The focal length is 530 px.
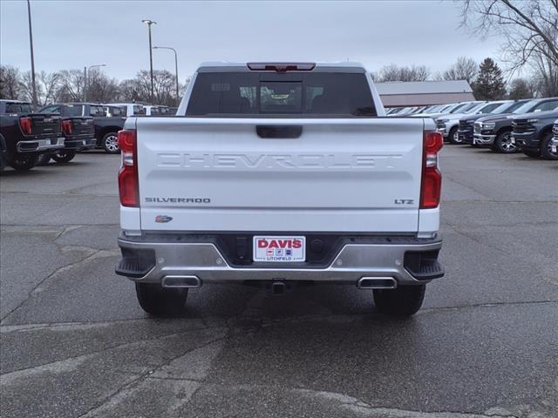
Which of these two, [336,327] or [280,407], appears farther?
[336,327]

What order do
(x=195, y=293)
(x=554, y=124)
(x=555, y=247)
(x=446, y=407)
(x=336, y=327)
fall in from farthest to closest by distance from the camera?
(x=554, y=124) → (x=555, y=247) → (x=195, y=293) → (x=336, y=327) → (x=446, y=407)

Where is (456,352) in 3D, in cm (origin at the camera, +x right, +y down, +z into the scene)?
(129, 104, 383)

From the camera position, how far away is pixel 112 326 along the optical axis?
4.34m

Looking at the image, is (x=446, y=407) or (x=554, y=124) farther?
(x=554, y=124)

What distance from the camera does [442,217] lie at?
8625 millimetres

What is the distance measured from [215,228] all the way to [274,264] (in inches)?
17.6

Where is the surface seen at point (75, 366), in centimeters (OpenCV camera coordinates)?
(-142, 109, 367)

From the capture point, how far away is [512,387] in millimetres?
3332

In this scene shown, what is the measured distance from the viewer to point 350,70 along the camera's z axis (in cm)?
522

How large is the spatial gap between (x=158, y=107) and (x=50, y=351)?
68.0 ft

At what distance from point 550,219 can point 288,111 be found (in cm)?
529

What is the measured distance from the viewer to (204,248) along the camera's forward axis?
3.38m

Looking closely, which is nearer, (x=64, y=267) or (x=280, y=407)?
(x=280, y=407)

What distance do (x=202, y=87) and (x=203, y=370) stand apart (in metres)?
2.80

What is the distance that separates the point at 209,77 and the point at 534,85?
83880 millimetres

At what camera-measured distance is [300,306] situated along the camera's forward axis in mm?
4828

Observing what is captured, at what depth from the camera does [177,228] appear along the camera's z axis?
11.3 ft

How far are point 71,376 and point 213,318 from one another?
4.28 ft

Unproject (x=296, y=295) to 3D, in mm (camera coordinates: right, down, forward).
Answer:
(165, 842, 5121)

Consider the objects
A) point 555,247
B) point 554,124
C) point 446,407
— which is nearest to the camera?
point 446,407

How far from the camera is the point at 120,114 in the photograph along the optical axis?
2061cm

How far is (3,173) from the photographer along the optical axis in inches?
556
